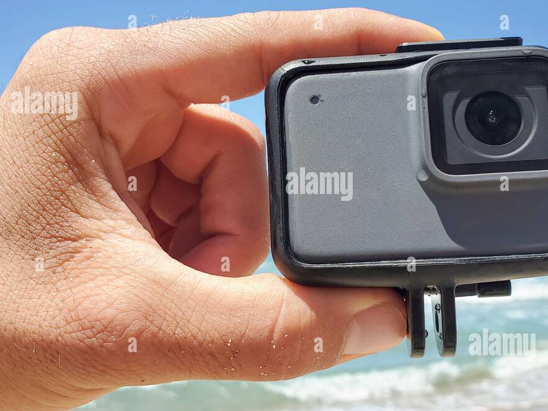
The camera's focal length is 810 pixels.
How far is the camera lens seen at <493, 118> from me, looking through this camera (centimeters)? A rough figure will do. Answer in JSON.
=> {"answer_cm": 18}
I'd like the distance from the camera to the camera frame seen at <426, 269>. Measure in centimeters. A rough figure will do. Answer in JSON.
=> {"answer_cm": 17}
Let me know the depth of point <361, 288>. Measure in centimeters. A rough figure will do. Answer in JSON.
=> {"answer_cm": 18}
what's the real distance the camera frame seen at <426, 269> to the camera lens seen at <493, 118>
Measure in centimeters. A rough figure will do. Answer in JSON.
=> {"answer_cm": 4}
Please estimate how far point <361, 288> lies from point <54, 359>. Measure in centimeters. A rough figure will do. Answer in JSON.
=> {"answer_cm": 7}
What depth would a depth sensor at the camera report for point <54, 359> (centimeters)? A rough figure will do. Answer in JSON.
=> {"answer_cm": 17}
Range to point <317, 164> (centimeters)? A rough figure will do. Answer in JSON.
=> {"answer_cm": 18}
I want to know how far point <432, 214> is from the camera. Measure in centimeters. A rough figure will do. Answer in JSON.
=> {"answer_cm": 17}
